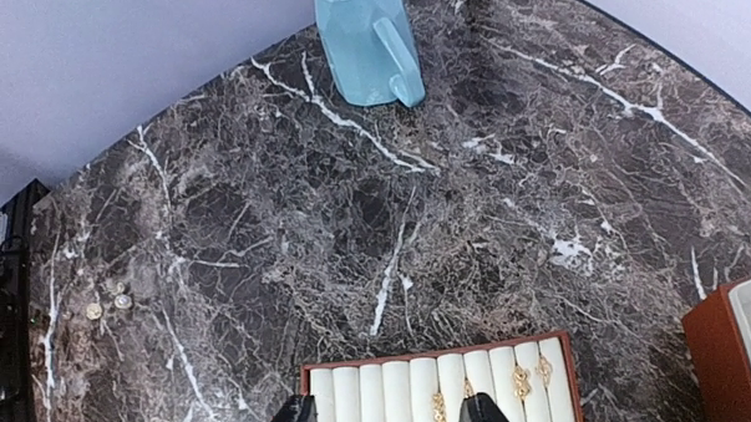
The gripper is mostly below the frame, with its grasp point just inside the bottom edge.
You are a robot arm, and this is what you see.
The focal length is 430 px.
(1) Is the cream-lined tray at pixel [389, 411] inside 30 centimetres of the manipulator's finger tips? Write 1 for yes and 0 for no.
Solution: 1
(2) Robot, how far forward along the gripper's axis is the blue cup from your fingertips (centimetres)? Digits only.
Solution: 28.0
(3) Please report the left/right offset of the blue cup from the gripper. (Unit: centimetres)
Solution: left: 2.1
